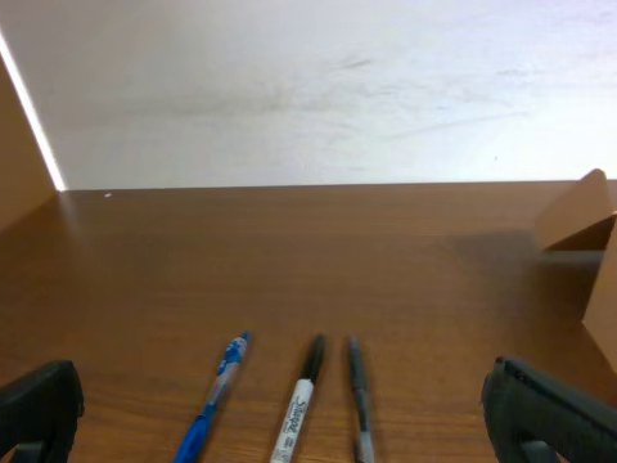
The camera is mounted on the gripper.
Question: How far from the surface at (147, 66) is the surface at (156, 214)?
Options: 0.072 m | 0.210 m | 0.123 m | 0.359 m
Answer: 0.210 m

Question: How far away from the viewer does the surface at (59, 208) sit?
Options: 0.635 m | 2.721 m | 1.031 m | 1.675 m
Answer: 0.635 m

Question: Quick check: how far is the surface at (315, 441) from the surface at (59, 208)?
Options: 0.298 m | 0.566 m
Answer: 0.566 m

Question: What's the range from the camera to the surface at (300, 48)?
Options: 0.928 m | 1.585 m | 0.544 m | 0.318 m
Answer: 0.544 m

Question: In this picture, how far from the camera is the surface at (117, 86)?
Options: 0.405 m | 0.601 m
Answer: 0.601 m

Question: How far do you reckon the surface at (300, 48) is from the surface at (50, 163)?
Options: 0.229 m | 0.933 m | 0.462 m
Answer: 0.462 m

Question: is the surface at (50, 163) more distant from the lens than the surface at (147, 66)
Options: No | Yes
Answer: Yes

Question: The surface at (156, 214) further away than the surface at (315, 441)?
Options: No | Yes
Answer: Yes

